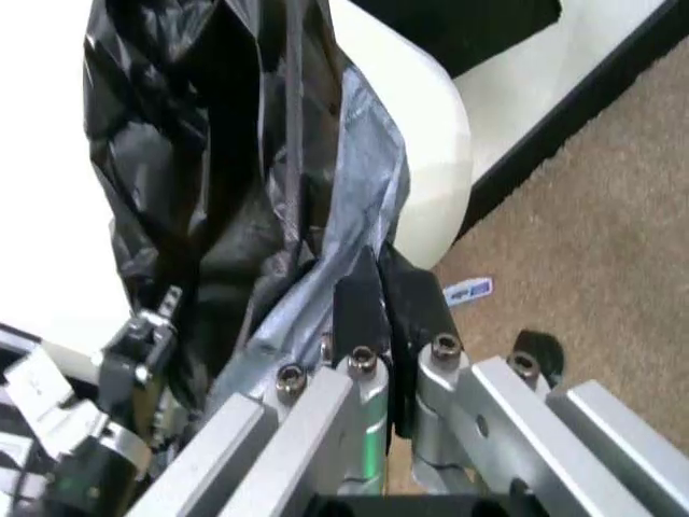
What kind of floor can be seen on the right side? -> It looks like a brownish-tan carpeted floor.
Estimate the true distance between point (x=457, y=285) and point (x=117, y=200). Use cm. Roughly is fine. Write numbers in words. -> Forty-seven centimetres
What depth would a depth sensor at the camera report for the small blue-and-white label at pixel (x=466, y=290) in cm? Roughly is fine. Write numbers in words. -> Fifty-five centimetres
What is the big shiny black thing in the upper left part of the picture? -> It looks like a crumpled black plastic bag.
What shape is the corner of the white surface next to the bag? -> The corner is smoothly rounded.
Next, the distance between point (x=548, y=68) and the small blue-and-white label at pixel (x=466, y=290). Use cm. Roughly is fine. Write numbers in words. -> Twenty-five centimetres
